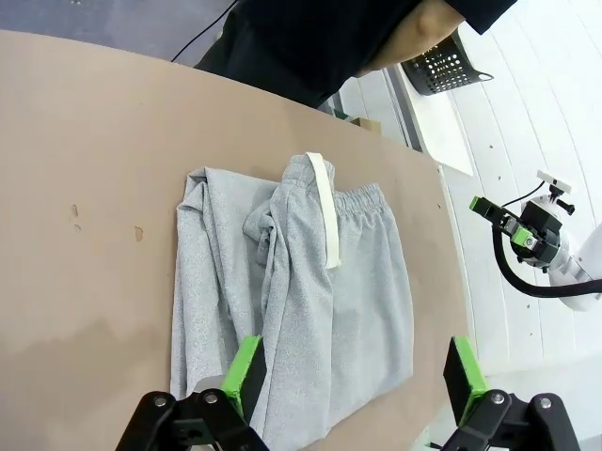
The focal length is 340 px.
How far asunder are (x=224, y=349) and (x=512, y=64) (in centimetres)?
198.6

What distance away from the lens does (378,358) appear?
0.440 metres

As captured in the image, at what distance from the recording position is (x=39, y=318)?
0.188m

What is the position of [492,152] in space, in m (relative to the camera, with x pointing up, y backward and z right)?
(0.420, -1.597, 1.026)

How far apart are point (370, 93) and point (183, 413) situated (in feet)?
7.256

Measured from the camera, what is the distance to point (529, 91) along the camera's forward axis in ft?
4.685

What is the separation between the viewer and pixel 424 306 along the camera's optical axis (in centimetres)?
62.5

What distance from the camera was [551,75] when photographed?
4.360 feet

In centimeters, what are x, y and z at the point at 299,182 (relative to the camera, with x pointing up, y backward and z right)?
(4.8, -33.3, -0.1)

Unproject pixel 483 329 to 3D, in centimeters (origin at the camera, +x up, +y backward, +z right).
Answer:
(-55.2, -166.8, 102.6)

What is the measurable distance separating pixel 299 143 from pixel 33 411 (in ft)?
1.378

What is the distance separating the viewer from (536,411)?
0.080 meters

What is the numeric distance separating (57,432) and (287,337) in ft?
0.714

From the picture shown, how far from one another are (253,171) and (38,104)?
237 mm

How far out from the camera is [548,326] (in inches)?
56.96

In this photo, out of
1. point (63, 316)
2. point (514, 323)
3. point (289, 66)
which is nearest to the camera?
point (63, 316)

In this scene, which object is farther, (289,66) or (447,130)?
(447,130)

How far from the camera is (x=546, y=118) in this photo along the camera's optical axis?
1.391 metres

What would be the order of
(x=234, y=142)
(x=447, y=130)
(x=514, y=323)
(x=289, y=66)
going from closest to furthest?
1. (x=234, y=142)
2. (x=289, y=66)
3. (x=447, y=130)
4. (x=514, y=323)

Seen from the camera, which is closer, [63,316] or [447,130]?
[63,316]

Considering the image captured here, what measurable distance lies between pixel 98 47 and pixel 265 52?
413 millimetres

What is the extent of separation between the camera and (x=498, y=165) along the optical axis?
1586 millimetres

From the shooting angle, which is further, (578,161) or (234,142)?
(578,161)
